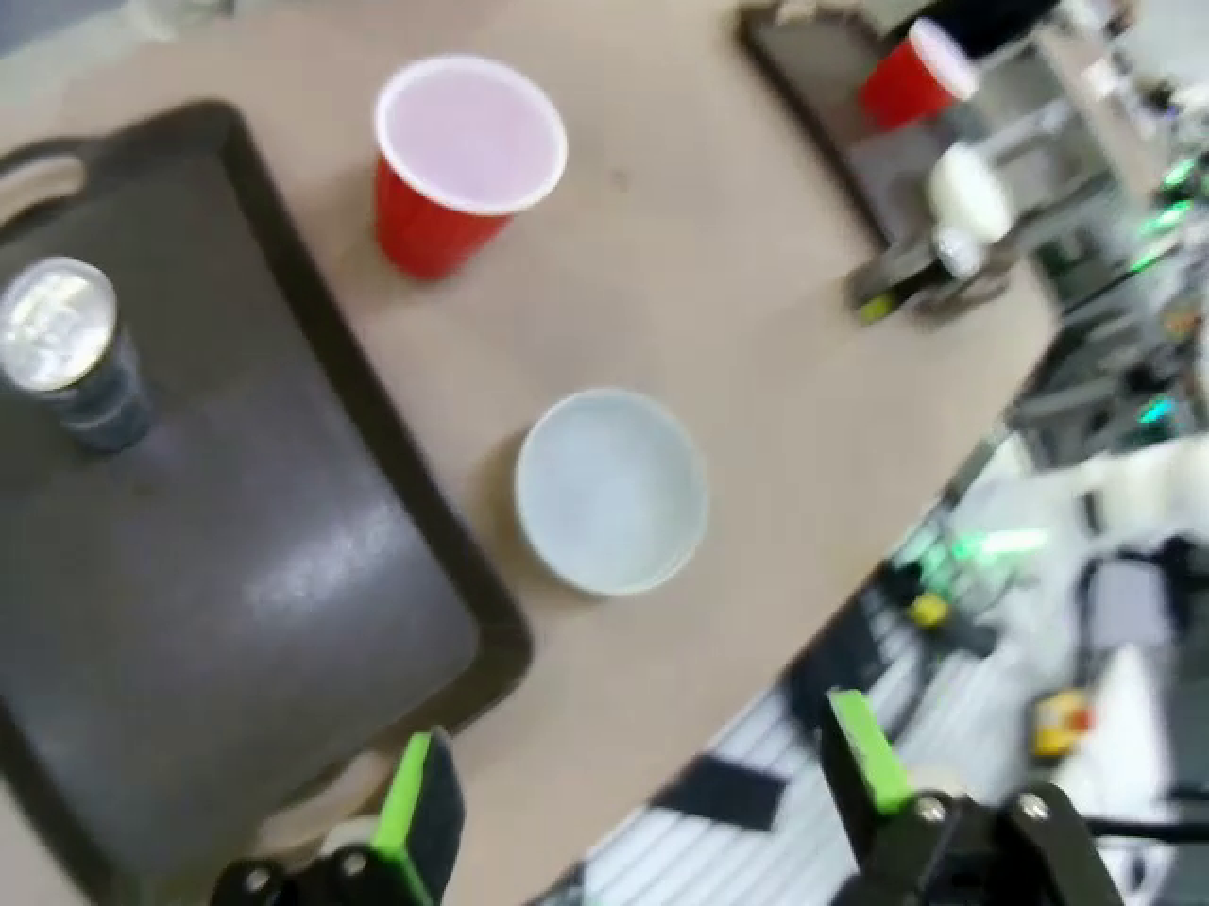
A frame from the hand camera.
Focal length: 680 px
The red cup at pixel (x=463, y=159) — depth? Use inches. 12.3 inches.
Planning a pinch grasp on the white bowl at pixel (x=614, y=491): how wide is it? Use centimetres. 11.6 centimetres.
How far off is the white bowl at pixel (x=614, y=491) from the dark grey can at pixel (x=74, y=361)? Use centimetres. 29.5 centimetres.
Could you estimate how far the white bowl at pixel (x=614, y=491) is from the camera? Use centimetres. 40.5 centimetres.
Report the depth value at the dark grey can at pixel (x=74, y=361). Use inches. 7.2 inches.
